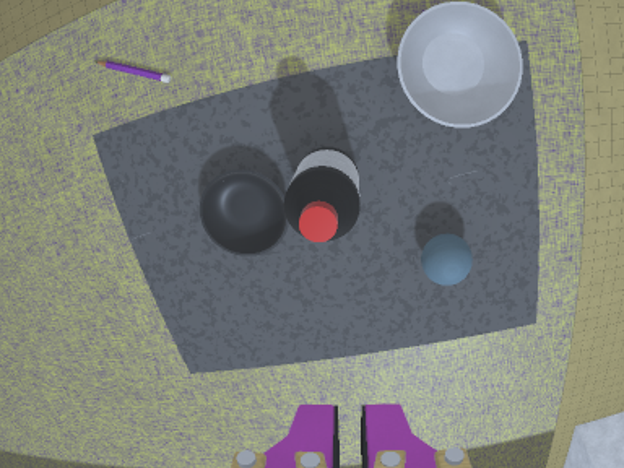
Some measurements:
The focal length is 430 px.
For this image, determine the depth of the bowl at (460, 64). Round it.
39 cm

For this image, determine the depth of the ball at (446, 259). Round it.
42 cm

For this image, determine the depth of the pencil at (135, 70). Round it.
41 cm

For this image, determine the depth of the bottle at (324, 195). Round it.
34 cm

